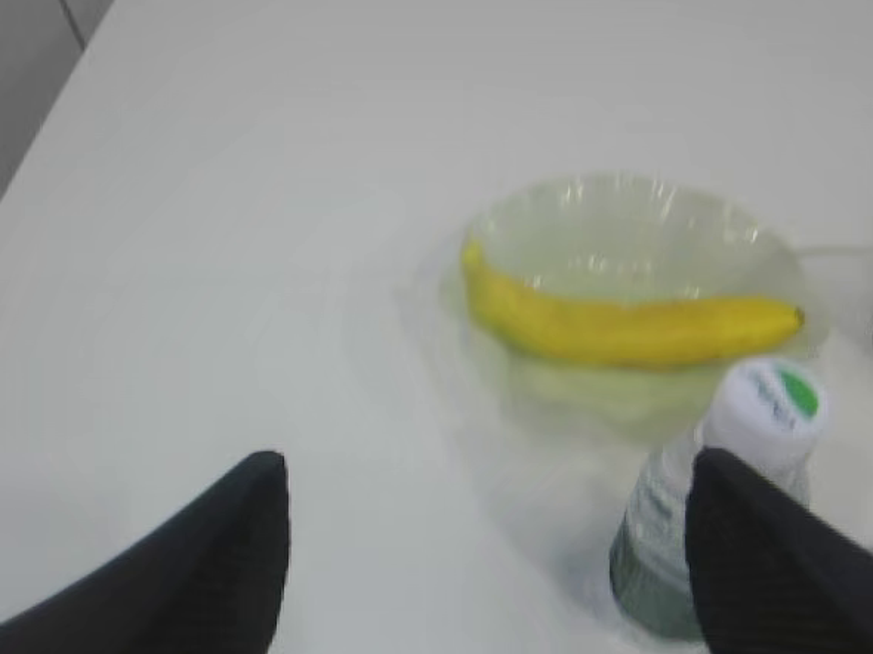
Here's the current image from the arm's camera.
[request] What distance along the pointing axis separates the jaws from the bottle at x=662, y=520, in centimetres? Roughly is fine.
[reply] approx. 12 cm
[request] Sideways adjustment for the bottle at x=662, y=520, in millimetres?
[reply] right: 65 mm
